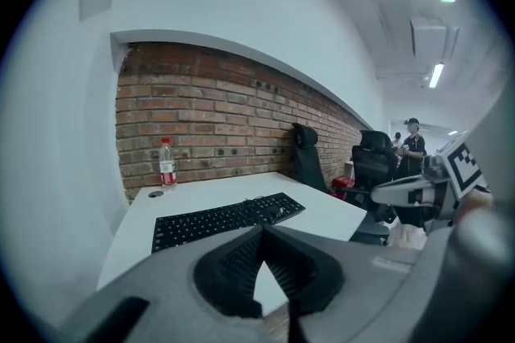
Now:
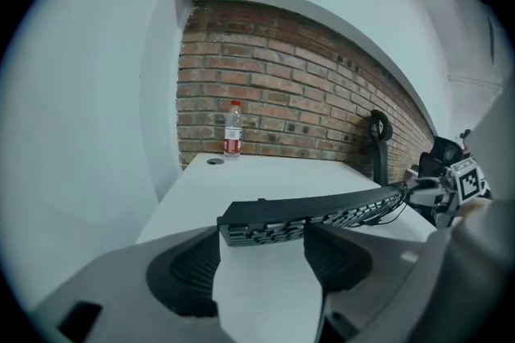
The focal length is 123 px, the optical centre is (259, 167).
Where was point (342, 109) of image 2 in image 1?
[266, 127]
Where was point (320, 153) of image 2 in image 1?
[253, 168]
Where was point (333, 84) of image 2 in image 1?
[253, 108]
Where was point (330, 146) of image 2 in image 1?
[261, 161]
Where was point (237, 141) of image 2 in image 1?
[172, 173]
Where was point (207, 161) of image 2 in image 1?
[149, 195]
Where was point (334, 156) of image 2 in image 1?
[267, 168]
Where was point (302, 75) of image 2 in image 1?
[224, 106]
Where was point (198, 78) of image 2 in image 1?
[133, 119]
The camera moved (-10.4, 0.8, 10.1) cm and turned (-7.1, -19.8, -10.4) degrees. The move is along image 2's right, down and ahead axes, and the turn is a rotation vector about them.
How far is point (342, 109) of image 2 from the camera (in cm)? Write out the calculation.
In image 1: (266, 127)
Lens distortion: too large to triangulate
Depth ≈ 54.5 cm
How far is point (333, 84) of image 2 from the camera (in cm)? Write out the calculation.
In image 1: (253, 108)
Lens distortion: too large to triangulate
Depth ≈ 48.4 cm
